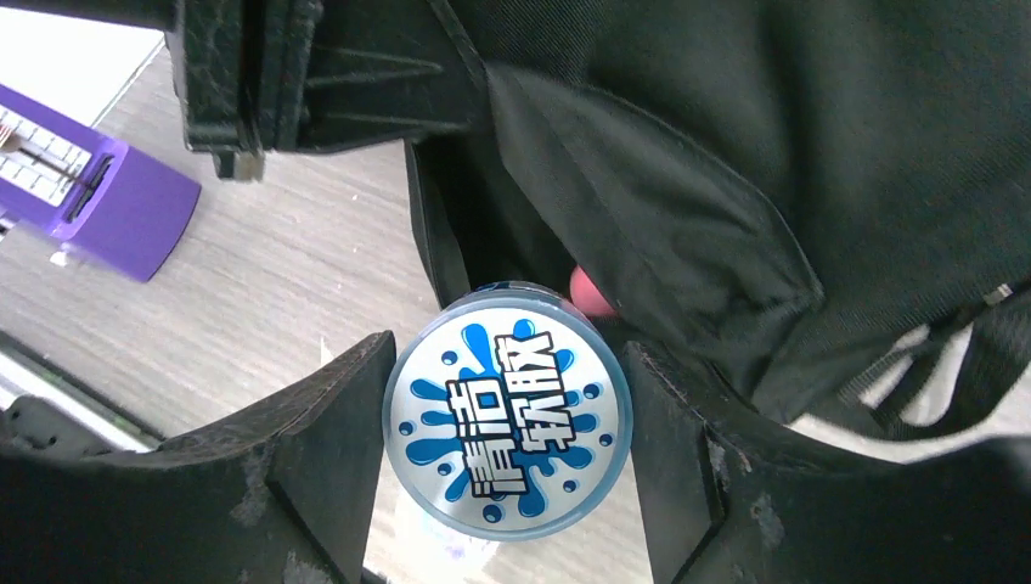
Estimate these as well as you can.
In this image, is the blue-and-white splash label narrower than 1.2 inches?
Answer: No.
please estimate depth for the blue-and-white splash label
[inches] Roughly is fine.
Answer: Around 5 inches.
